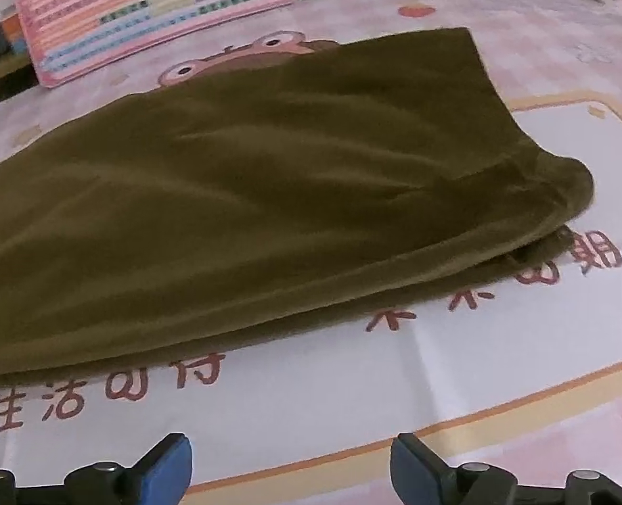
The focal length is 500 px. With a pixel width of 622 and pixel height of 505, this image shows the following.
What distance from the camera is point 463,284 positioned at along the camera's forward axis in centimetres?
22.0

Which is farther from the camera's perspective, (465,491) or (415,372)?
(415,372)

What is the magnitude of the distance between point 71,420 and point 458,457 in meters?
0.170

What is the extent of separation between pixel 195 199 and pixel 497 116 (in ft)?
0.585

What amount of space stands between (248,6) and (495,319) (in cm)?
46.1

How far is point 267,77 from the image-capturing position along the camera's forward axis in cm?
33.2

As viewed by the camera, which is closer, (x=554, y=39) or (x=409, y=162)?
(x=409, y=162)

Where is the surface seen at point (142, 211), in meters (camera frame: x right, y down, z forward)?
(-0.091, -0.024, 0.264)

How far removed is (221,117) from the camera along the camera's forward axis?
31.8 centimetres

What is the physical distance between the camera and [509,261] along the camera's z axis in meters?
0.223

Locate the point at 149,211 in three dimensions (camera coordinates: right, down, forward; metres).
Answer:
(-0.087, -0.024, 0.264)

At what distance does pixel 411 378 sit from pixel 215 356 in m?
0.086

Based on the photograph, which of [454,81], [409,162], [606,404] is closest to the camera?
[606,404]

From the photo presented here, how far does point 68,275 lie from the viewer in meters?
0.243

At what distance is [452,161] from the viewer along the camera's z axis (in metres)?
0.257

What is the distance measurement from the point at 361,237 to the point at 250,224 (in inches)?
2.25

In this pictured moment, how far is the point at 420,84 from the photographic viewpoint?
30.7cm

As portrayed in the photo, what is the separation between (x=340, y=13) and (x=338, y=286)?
0.376m

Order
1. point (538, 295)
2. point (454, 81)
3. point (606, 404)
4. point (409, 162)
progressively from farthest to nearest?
point (454, 81) > point (409, 162) > point (538, 295) > point (606, 404)

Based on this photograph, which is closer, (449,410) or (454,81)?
(449,410)

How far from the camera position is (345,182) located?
0.248 metres

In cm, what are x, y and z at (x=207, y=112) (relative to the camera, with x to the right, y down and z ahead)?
(-6.7, -9.4, 32.1)

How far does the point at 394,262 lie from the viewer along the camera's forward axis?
0.210 m
